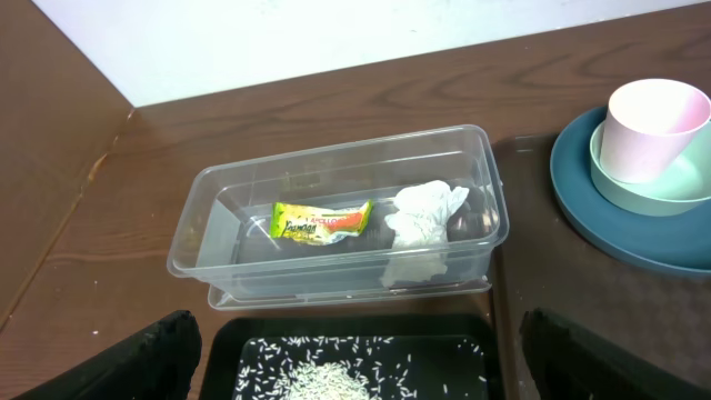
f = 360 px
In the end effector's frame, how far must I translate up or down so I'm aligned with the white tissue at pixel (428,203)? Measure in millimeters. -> For the arm to point straight at the white tissue at pixel (428,203), its up/down shift in the end effector's frame is 103mm down.
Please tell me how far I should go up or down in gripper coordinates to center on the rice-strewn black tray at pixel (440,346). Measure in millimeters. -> The up/down offset of the rice-strewn black tray at pixel (440,346) from the tool axis, in the gripper's frame, is 201mm down.
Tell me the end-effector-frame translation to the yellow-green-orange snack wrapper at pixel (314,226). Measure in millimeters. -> In the gripper frame, the offset from the fingertips to the yellow-green-orange snack wrapper at pixel (314,226) is 50mm left, 141mm down and 298mm forward.
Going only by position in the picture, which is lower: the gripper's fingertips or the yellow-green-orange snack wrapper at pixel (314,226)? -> In the picture, the gripper's fingertips appear lower than the yellow-green-orange snack wrapper at pixel (314,226).
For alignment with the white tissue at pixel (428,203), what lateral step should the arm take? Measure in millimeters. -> 76mm right to line up with the white tissue at pixel (428,203).
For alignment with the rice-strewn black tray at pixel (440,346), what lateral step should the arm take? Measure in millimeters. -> 79mm right to line up with the rice-strewn black tray at pixel (440,346).
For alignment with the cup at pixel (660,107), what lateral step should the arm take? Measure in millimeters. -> 287mm right to line up with the cup at pixel (660,107).
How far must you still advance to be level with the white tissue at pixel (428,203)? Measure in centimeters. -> That'd be 27.9cm.
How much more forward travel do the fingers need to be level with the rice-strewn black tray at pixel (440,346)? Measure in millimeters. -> Looks like 175mm.
